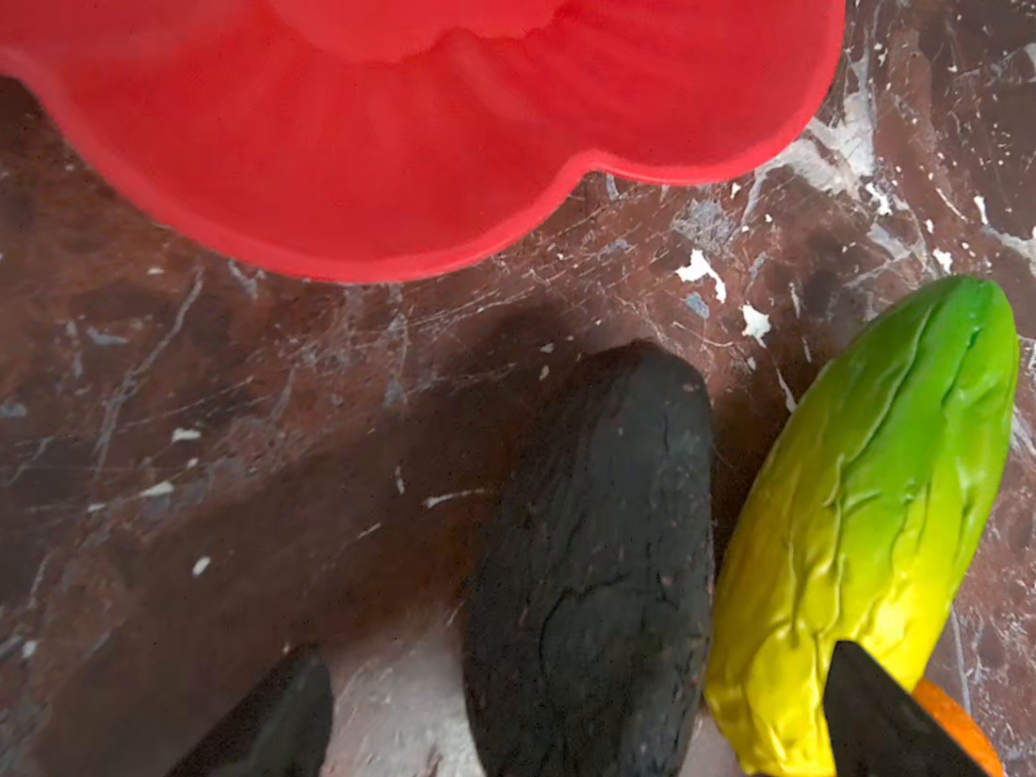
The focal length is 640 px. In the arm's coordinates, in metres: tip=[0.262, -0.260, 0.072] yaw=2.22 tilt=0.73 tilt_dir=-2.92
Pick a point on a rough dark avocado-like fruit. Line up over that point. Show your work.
Rough dark avocado-like fruit: at (590, 596)
Spot straight below the gripper: (538, 651)
Offset right in the image ≈ 0.009 m
Offset up in the image ≈ 0.008 m
Image right, in the arm's axes = (cos(yaw), sin(yaw)) = (cos(2.22), sin(2.22)) = (-0.605, 0.797)
Image up, in the arm's axes = (-sin(yaw), cos(yaw)) = (-0.797, -0.605)
Move = offset right × image right + offset up × image up = 0.009 × (-0.605, 0.797) + 0.008 × (-0.797, -0.605) = (-0.012, 0.002) m
Target = tip + move = (0.262, -0.260) + (-0.012, 0.002) = (0.250, -0.258) m
Length of the move = √((-0.012)² + 0.002²) = 0.012 m
Lined up before the move (within 0.02 m)? 0.012 < 0.02, so yes
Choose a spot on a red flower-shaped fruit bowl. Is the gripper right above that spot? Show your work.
Red flower-shaped fruit bowl: at (345, 90)
Spot straight below the gripper: (538, 651)
Offset right in the image ≈ -0.037 m
Offset up in the image ≈ 0.108 m
Image right, in the arm's axes = (cos(yaw), sin(yaw)) = (cos(2.22), sin(2.22)) = (-0.605, 0.797)
Image up, in the arm's axes = (-sin(yaw), cos(yaw)) = (-0.797, -0.605)
Move = offset right × image right + offset up × image up = -0.037 × (-0.605, 0.797) + 0.108 × (-0.797, -0.605) = (-0.064, -0.095) m
Target = tip + move = (0.262, -0.260) + (-0.064, -0.095) = (0.198, -0.355) m
Length of the move = √((-0.064)² + (-0.095)²) = 0.115 m
Lined up (within 0.02 m)? 0.115 ≥ 0.02, so no
